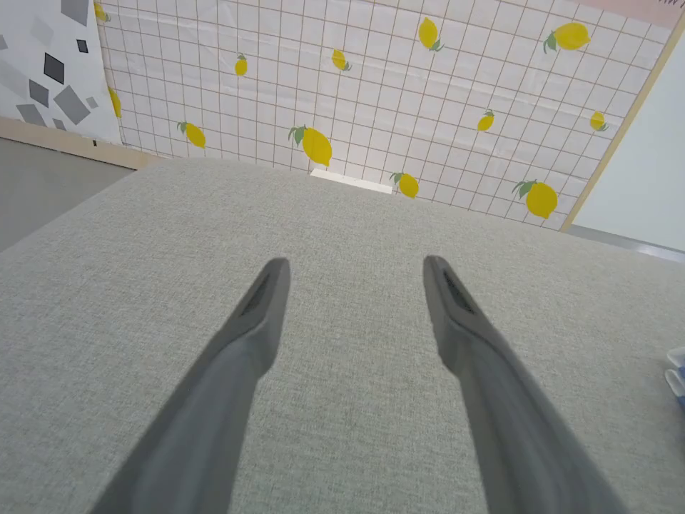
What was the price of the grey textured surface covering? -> The price of the grey surface covering cannot be determined from the photo.
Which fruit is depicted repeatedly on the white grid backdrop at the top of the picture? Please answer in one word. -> Lemon
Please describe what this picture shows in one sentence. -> The picture shows two grey gripper fingers extending over a mostly empty grey textured surface, with a white grid backdrop decorated with yellow fruit behind it and a partly visible white and blue object at the right edge.
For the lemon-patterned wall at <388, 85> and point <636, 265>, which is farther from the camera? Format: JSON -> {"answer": "lemon-patterned wall at <388, 85>"}
